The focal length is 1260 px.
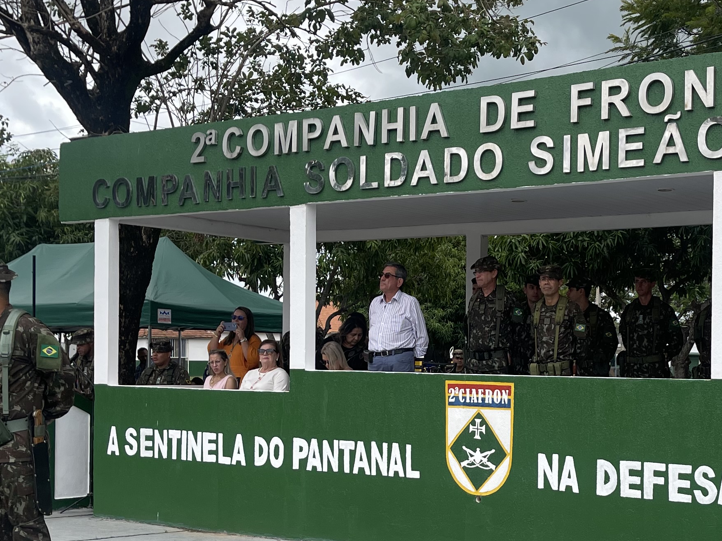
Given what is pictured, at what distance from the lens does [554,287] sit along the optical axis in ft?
33.8

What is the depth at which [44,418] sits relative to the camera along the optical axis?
6836mm

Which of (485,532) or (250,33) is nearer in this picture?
(485,532)

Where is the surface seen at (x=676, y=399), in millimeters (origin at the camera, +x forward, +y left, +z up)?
(8125, -2086, -849)

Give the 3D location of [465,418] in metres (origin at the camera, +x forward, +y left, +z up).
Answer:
(9.42, -0.78, -1.12)

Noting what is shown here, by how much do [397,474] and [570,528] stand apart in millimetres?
1669

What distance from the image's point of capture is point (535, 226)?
12334 millimetres

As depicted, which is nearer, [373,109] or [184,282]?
[373,109]

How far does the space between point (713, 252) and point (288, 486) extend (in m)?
4.36

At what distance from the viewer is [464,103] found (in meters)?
9.41

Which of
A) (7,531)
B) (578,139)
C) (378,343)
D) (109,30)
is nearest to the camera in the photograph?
(7,531)

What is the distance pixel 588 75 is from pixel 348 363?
490 cm

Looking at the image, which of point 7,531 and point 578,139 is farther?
point 578,139

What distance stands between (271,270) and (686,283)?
11.1 metres

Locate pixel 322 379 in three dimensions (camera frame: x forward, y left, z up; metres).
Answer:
(10.47, 0.31, -0.91)

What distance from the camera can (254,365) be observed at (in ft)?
40.6

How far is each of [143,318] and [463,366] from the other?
347 inches

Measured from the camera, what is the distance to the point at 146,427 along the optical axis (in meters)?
11.9

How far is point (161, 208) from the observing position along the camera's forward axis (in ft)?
38.4

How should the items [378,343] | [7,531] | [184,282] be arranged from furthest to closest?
[184,282], [378,343], [7,531]

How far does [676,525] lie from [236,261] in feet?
65.6

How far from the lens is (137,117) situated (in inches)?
746

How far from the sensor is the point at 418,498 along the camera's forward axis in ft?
31.7
